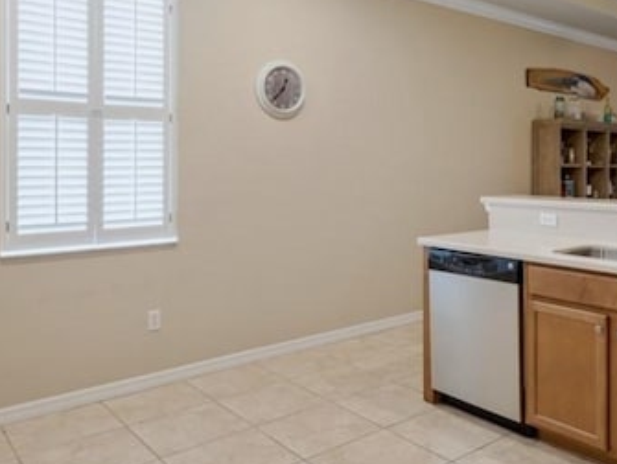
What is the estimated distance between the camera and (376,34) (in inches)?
177

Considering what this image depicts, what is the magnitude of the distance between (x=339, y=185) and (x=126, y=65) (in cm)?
166

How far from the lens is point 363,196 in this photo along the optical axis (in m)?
4.57

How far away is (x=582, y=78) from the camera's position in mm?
5907

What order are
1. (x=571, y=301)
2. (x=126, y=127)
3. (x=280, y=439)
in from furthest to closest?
(x=126, y=127) > (x=280, y=439) > (x=571, y=301)

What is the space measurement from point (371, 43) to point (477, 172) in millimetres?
1605

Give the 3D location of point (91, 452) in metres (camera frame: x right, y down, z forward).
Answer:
(-0.96, 0.99, 3.07)

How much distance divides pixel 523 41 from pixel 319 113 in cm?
255

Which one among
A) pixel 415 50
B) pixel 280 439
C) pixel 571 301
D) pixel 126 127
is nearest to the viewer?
pixel 571 301

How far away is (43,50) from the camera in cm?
335

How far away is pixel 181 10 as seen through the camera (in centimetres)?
370

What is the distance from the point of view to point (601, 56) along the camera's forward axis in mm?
6182

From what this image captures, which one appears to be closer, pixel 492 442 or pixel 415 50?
pixel 492 442

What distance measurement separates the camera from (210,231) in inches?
155

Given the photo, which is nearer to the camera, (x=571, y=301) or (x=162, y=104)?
(x=571, y=301)

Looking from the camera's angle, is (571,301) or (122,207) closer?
(571,301)

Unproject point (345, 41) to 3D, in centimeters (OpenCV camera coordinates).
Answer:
(28, -143, 434)

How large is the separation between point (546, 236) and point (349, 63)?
6.65 feet

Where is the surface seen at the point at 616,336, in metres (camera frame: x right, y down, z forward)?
(1.28, 0.44, 2.36)

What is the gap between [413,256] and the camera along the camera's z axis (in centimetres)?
490

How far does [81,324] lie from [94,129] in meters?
1.08

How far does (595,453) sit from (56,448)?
2.47 meters

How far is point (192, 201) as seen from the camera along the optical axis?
152 inches
